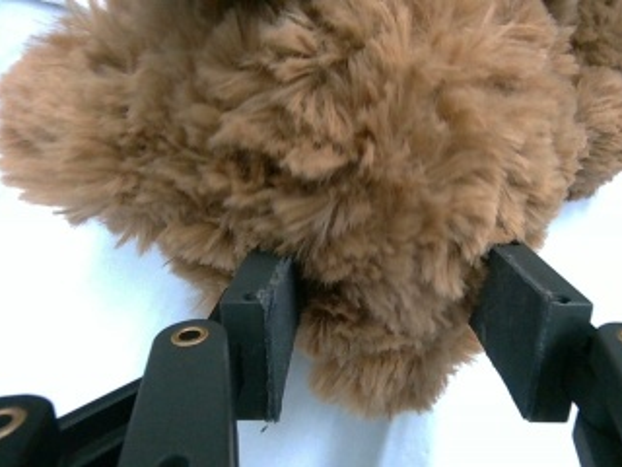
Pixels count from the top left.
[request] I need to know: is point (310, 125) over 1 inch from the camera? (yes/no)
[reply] yes
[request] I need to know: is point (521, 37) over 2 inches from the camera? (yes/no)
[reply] yes
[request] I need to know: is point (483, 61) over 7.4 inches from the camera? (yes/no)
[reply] no
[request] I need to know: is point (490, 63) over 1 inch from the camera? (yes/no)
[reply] yes
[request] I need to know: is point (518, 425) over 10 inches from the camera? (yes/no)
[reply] no
